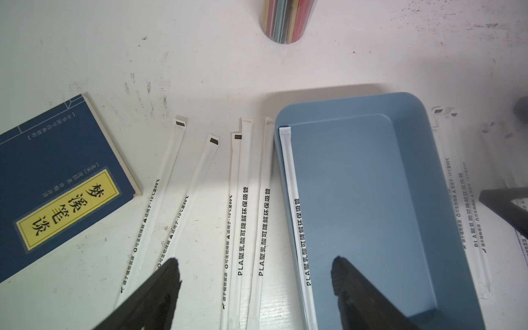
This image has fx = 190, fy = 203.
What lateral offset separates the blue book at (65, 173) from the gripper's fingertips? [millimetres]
Left 206 mm
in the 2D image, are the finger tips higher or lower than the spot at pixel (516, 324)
Higher
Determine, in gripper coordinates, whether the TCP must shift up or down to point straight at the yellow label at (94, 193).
Down
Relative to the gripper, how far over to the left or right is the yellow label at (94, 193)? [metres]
Left 0.175 m
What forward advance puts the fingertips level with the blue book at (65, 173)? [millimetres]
Approx. 106 mm
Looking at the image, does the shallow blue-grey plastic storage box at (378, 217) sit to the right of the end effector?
Yes
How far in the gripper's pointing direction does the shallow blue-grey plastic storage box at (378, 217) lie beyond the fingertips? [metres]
Approx. 0.117 m
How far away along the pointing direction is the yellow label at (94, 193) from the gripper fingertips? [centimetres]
Approx. 9.7 cm
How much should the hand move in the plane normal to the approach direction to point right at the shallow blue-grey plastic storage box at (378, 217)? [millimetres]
Right 148 mm, down 74 mm
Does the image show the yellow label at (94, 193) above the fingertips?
Yes
